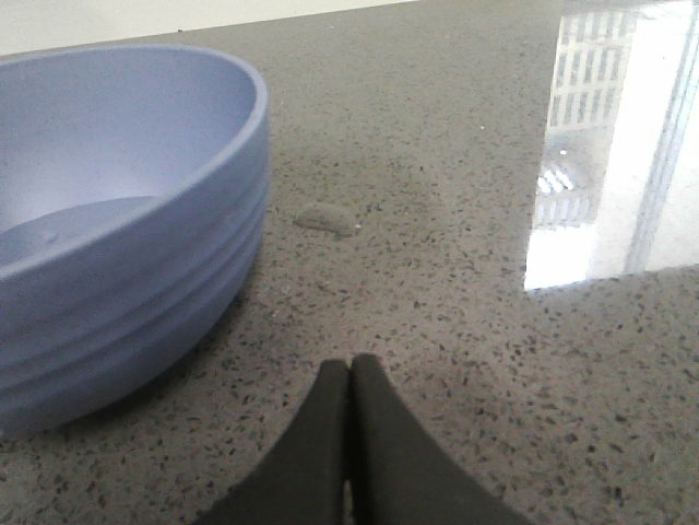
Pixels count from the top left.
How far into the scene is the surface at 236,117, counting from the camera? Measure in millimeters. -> 183
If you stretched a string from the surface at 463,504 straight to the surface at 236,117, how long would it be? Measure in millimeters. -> 150
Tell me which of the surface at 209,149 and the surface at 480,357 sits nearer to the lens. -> surface at 480,357
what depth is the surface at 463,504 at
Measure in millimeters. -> 64
